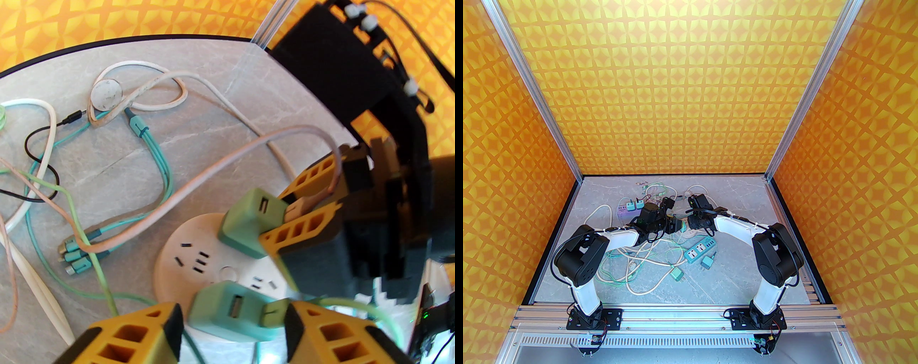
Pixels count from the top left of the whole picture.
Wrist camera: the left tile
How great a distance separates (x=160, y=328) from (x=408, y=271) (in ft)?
0.311

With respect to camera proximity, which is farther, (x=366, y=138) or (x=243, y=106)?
(x=366, y=138)

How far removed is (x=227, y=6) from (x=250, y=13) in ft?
0.312

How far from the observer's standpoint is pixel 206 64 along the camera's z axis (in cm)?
36.7

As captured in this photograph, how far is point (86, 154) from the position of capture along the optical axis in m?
0.192

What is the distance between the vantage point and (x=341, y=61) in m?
0.065

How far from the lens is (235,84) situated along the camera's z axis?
365 millimetres

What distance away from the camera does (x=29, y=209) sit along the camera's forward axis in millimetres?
141

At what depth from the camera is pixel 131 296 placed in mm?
151

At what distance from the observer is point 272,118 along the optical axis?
0.355 metres

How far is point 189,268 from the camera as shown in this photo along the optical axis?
0.153 metres

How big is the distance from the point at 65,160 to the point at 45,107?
0.077 meters

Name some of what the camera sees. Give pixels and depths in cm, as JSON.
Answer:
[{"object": "green-corded adapter", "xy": [227, 309], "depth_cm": 10.5}]

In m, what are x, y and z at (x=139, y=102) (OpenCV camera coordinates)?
(-0.102, -0.103, 0.254)

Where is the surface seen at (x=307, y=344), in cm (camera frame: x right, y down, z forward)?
(2.6, 4.9, 6.0)

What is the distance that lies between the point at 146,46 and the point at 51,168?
0.279 meters

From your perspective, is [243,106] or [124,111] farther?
[243,106]

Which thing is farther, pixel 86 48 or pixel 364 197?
pixel 86 48
